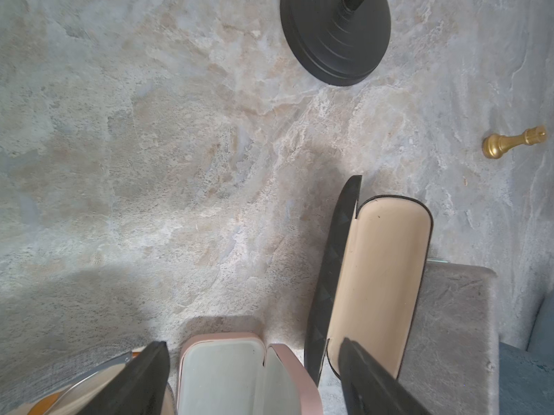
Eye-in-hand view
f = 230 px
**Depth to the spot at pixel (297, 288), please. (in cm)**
21.0 cm.

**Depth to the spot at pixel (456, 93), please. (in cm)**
29.7 cm.

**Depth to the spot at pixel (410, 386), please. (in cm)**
21.1 cm.

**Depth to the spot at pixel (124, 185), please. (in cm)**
16.1 cm.

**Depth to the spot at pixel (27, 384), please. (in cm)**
9.9 cm.

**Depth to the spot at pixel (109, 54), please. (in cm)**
16.2 cm.

